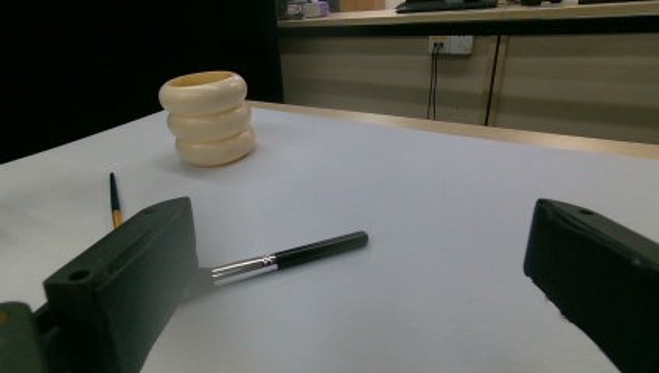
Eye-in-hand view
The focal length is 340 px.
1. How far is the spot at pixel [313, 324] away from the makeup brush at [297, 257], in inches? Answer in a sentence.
A string stretched from the spot at pixel [313, 324] to the makeup brush at [297, 257] would measure 2.2 inches.
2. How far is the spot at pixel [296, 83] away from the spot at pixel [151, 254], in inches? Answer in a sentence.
A string stretched from the spot at pixel [296, 83] to the spot at pixel [151, 254] would measure 72.6 inches.
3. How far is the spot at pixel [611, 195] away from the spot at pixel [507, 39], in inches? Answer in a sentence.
A string stretched from the spot at pixel [611, 195] to the spot at pixel [507, 39] would measure 48.4 inches.
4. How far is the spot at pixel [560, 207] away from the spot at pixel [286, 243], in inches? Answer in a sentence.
A string stretched from the spot at pixel [560, 207] to the spot at pixel [286, 243] would measure 8.7 inches.
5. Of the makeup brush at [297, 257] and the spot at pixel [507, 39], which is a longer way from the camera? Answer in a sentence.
Ranking the makeup brush at [297, 257] and the spot at pixel [507, 39] by depth, the farther comes out as the spot at pixel [507, 39].
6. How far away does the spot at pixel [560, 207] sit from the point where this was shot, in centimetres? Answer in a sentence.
The spot at pixel [560, 207] appears at a camera distance of 7.6 centimetres.
